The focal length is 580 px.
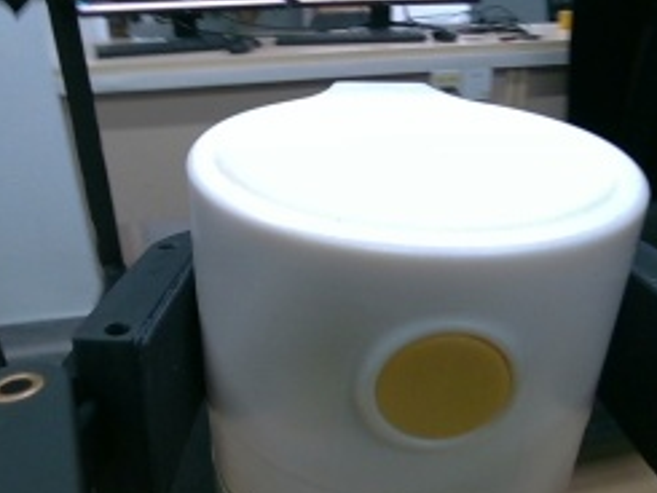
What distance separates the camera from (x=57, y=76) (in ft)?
4.406

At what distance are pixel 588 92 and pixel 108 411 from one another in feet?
4.960

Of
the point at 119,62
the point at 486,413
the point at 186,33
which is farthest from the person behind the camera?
the point at 186,33

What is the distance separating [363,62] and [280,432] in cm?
150.8

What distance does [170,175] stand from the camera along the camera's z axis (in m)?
1.527

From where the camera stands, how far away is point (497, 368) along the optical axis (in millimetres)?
62

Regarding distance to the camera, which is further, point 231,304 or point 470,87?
point 470,87

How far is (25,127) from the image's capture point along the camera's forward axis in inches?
54.03

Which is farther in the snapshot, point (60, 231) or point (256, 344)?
point (60, 231)

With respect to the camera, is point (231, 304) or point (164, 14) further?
point (164, 14)

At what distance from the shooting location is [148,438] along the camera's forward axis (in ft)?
0.236

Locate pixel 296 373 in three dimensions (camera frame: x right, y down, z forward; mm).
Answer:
(-4, 14, 64)

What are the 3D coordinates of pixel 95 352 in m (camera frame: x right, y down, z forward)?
(-0.027, 0.012, 0.069)

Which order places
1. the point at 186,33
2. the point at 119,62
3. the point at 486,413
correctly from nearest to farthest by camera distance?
the point at 486,413
the point at 119,62
the point at 186,33

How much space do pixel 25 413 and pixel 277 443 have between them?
0.092ft

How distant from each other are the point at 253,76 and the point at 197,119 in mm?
182

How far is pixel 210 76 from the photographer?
142.7 cm

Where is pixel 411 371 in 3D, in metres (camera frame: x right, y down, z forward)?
(0.009, 0.013, 0.060)

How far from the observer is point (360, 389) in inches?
2.45

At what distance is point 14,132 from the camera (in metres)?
1.373

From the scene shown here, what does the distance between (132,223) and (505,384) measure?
159.8 cm

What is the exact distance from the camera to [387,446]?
0.066 m
